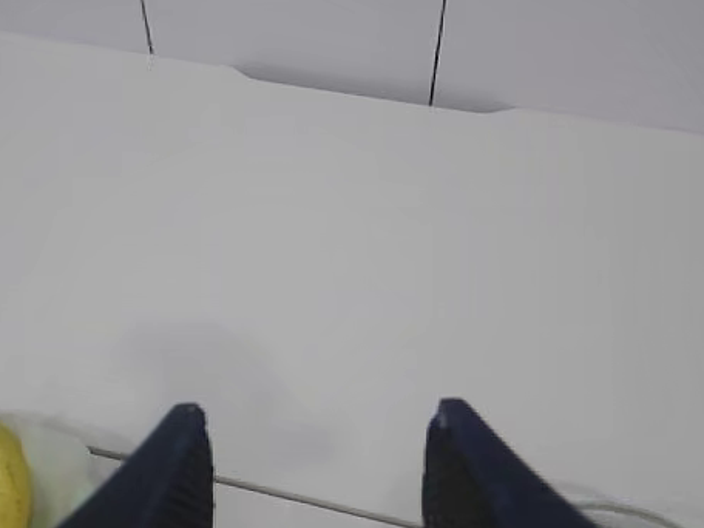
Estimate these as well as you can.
- What's the depth of the surface at (439,213) in this frame?
- The depth at the surface at (439,213) is 0.856 m.
- What's the depth of the surface at (599,303) in this frame?
- The depth at the surface at (599,303) is 0.770 m.
- What's the depth of the surface at (575,201) in this frame?
- The depth at the surface at (575,201) is 0.873 m.
- What's the depth of the surface at (238,70) in this frame?
- The depth at the surface at (238,70) is 1.043 m.
- What's the depth of the surface at (164,0) in this frame?
- The depth at the surface at (164,0) is 0.990 m.
